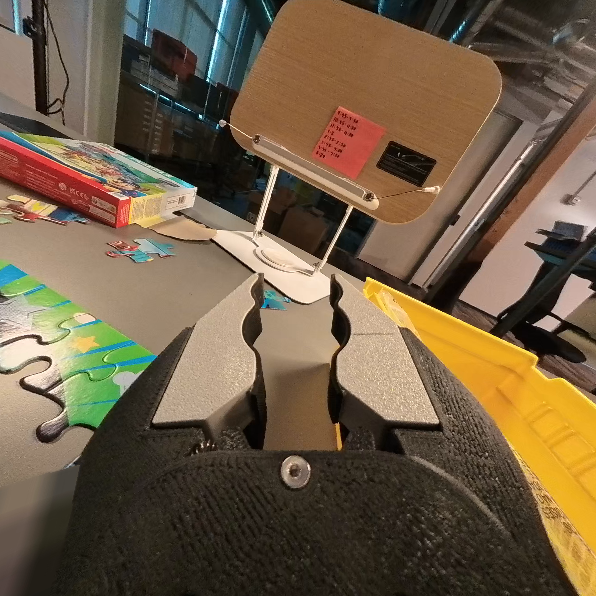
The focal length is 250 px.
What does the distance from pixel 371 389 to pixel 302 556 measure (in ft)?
0.130

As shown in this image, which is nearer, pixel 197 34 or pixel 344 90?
pixel 344 90

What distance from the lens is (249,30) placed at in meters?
4.465

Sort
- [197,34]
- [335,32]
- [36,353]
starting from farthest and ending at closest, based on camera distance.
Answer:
[197,34] → [335,32] → [36,353]

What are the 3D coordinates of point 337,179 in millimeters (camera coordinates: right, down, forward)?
(55, -164, 346)

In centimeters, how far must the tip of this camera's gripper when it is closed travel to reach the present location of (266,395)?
10.9

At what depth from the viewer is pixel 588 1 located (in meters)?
1.931

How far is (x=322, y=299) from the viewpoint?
0.412 metres

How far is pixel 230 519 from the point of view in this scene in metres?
0.044

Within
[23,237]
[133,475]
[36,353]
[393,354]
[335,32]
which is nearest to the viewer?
[133,475]

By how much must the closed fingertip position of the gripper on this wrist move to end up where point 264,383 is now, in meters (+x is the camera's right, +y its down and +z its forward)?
(-0.028, 0.086, 0.059)

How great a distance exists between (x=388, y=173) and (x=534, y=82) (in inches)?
165.46

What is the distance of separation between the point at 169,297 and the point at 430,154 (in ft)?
1.237

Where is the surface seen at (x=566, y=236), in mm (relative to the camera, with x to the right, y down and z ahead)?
(1878, -431, 1748)

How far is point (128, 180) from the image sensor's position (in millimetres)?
363

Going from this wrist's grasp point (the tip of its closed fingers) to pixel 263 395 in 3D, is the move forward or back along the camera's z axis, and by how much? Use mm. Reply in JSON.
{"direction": "forward", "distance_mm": 41}

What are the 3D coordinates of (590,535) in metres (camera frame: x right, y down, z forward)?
(0.212, 0.173, 0.182)

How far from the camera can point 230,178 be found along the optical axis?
389.5 cm

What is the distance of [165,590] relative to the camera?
0.122 feet

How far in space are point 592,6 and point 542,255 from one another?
1994 millimetres

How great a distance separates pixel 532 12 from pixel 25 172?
148.17 inches

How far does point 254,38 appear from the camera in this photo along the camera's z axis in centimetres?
459.5

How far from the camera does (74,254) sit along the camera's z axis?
246 millimetres

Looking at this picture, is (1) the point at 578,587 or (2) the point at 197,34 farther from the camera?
(2) the point at 197,34

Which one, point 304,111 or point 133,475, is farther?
point 304,111

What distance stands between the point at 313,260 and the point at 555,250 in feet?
6.931

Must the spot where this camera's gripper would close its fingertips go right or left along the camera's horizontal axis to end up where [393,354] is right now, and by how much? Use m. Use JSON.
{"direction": "right", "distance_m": 0.032}
